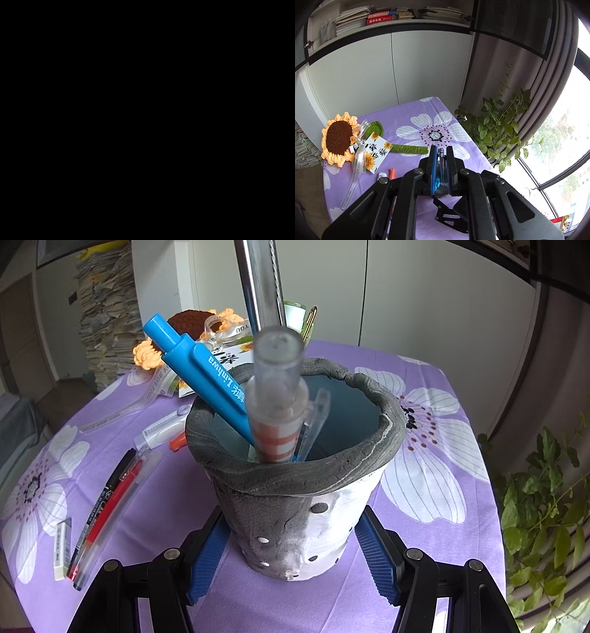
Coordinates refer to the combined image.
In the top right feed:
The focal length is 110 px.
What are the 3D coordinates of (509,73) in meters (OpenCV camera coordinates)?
(0.392, -0.276, 0.547)

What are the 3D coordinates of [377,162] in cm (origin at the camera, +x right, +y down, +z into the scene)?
(-18.6, 11.9, 26.4)

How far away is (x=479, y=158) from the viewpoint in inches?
13.31

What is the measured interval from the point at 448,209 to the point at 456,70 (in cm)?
78.9

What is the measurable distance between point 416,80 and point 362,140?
49.0 centimetres

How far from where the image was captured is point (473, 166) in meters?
0.32

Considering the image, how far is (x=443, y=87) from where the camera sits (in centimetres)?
80.7

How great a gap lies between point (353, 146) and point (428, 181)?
32.2cm

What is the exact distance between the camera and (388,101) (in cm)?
64.5

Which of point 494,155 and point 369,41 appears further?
point 494,155

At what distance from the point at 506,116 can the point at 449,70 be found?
48.0cm

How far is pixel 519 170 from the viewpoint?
2.826 feet

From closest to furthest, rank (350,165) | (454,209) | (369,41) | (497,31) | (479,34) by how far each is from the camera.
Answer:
(454,209) → (350,165) → (369,41) → (497,31) → (479,34)

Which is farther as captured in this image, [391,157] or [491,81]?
[491,81]

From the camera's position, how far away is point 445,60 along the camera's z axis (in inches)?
25.63

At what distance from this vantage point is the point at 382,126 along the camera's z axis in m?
0.38

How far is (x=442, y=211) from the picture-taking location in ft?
0.59
